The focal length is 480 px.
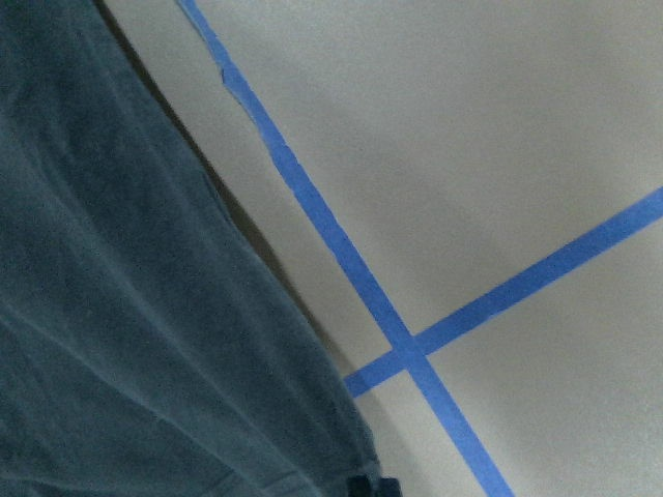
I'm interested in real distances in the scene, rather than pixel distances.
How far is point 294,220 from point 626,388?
15.2 cm

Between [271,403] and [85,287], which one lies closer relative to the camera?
[271,403]

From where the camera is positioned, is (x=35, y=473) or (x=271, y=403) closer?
(x=271, y=403)

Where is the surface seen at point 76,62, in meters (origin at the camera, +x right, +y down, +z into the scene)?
(-0.117, -0.084, 0.218)

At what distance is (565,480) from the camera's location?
0.198 metres

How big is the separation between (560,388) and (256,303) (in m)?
0.130

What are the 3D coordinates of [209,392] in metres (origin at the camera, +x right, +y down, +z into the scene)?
(-0.053, 0.063, 0.207)

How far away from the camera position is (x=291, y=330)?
19.2cm

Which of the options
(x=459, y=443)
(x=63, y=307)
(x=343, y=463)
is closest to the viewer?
(x=343, y=463)

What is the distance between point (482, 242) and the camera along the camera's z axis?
0.648 feet

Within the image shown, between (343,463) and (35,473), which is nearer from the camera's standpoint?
(343,463)

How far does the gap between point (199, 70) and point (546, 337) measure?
18.7cm

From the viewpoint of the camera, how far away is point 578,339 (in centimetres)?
19.3

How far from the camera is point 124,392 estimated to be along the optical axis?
22.3cm

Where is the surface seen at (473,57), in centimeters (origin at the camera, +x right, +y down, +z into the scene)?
(5.7, -7.7, 19.4)

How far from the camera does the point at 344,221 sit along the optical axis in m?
0.207

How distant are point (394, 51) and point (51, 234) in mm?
176

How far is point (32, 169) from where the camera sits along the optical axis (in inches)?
8.71

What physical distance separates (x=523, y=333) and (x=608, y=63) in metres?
0.111

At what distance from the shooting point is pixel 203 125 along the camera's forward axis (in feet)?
0.703

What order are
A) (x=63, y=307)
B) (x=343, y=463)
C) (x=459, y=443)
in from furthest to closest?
(x=63, y=307) > (x=459, y=443) > (x=343, y=463)

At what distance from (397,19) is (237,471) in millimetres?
206

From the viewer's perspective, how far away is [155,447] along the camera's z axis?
8.95 inches
